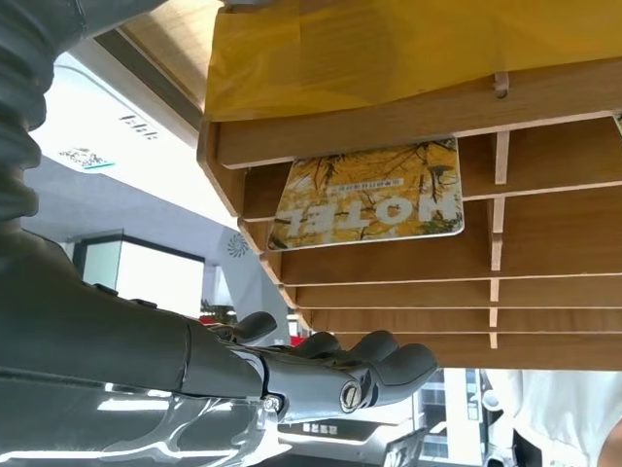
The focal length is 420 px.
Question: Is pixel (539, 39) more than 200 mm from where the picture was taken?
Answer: no

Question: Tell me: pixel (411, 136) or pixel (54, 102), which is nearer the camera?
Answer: pixel (411, 136)

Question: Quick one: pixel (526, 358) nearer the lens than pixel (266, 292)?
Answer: yes

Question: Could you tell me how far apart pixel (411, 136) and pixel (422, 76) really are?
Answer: 20 mm

